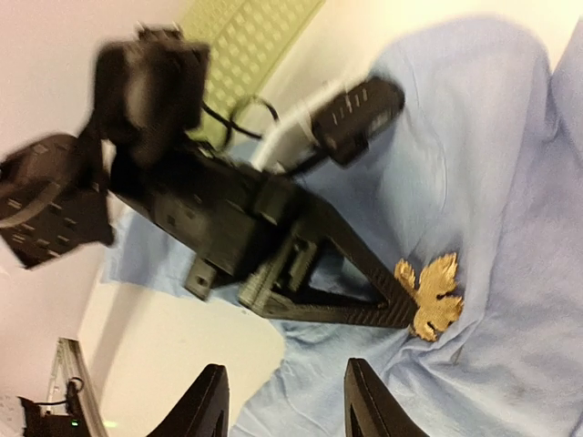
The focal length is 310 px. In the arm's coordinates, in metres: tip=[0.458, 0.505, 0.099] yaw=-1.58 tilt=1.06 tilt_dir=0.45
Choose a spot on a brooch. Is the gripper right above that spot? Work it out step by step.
Brooch: pixel (430, 295)
Going straight down, the gripper lands at: (382, 363)
Offset right in the image: about 0.033 m
Offset up in the image: about 0.033 m
Image right, in the arm's axes = (cos(yaw), sin(yaw)) = (cos(-1.58), sin(-1.58)) = (-0.009, -1.000)
Image up, in the arm's axes = (-sin(yaw), cos(yaw)) = (1.000, -0.009)
Move = offset right * image right + offset up * image up = 0.033 * (-0.009, -1.000) + 0.033 * (1.000, -0.009) = (0.033, -0.033) m
Goal = tip + move = (0.458, 0.505) + (0.033, -0.033) = (0.491, 0.472) m
Distance to move = sqrt(0.033^2 + (-0.033)^2) = 0.047 m
Lined up (within 0.02 m)? 0.047 >= 0.02, so no
